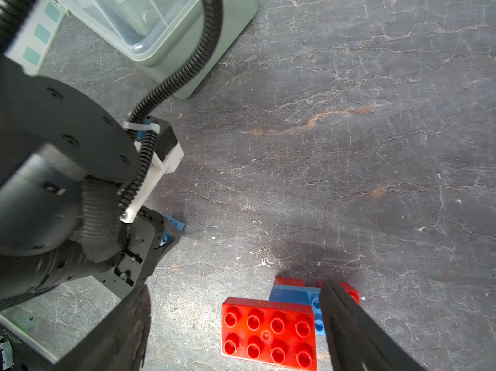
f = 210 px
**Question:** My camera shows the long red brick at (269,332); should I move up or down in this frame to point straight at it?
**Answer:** down

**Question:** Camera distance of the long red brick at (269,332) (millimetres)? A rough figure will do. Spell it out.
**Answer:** one hundred forty-four millimetres

